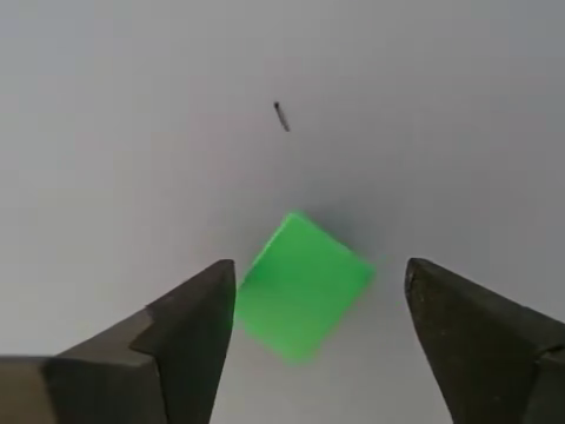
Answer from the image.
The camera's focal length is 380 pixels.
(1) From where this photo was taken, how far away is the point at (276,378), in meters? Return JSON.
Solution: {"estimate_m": 0.135}
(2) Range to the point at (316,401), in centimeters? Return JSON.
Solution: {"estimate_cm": 13.4}
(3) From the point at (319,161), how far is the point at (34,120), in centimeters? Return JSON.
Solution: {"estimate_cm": 10.2}
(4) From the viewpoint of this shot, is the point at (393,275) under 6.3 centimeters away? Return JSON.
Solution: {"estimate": false}
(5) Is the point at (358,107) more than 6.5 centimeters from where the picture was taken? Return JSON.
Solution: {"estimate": true}
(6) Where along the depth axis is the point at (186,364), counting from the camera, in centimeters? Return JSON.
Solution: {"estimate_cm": 7.1}
